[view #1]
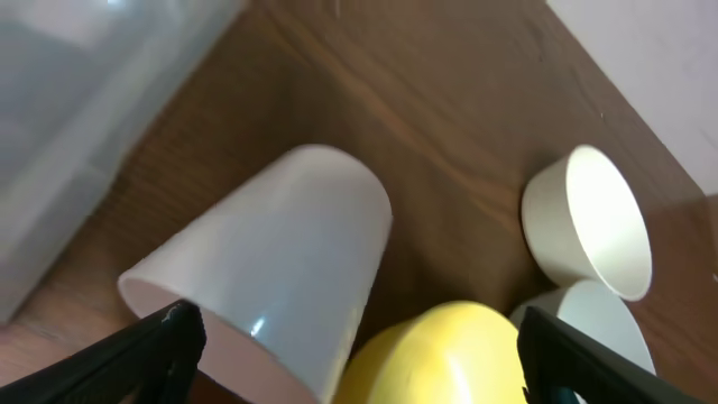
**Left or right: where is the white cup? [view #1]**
right

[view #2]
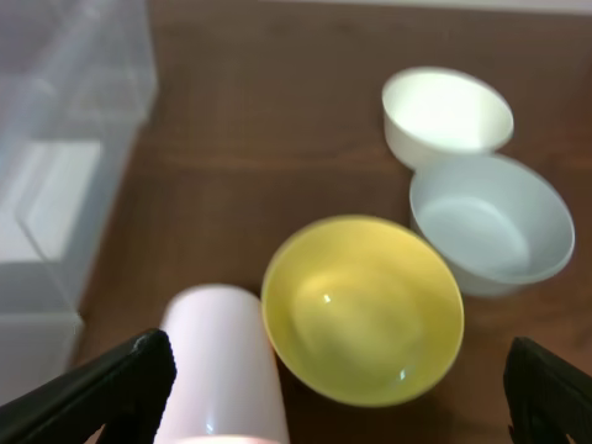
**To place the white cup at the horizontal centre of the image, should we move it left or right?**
left

